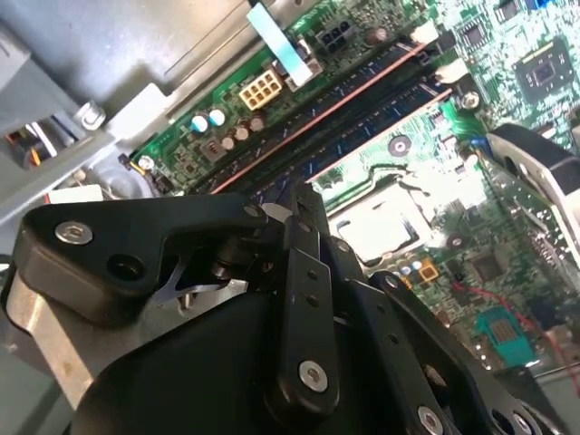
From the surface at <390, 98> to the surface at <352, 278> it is 10.1 cm.
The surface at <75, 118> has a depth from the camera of 18.2 cm.
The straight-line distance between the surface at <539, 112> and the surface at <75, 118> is 23.5 cm.
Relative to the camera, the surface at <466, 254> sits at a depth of 22.4 cm.
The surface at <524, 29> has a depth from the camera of 15.8 cm.
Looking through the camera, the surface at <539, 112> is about 17.7 cm away.
